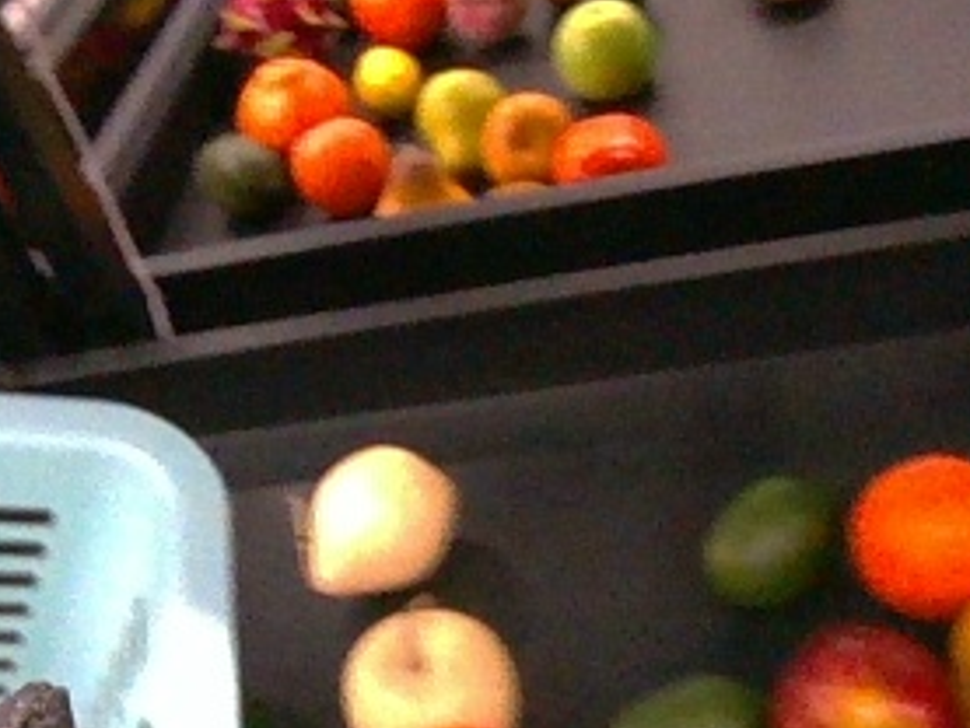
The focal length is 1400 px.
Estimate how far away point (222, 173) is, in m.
1.302
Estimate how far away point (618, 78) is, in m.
1.349
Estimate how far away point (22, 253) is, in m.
0.958
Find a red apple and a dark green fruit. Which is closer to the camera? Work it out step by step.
Red apple: pixel (863, 726), depth ≈ 61.6 cm
Dark green fruit: pixel (772, 547), depth ≈ 73.4 cm
Depths: 61.6 < 73.4
Closer: red apple
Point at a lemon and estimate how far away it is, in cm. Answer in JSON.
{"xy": [390, 75], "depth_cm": 142.9}
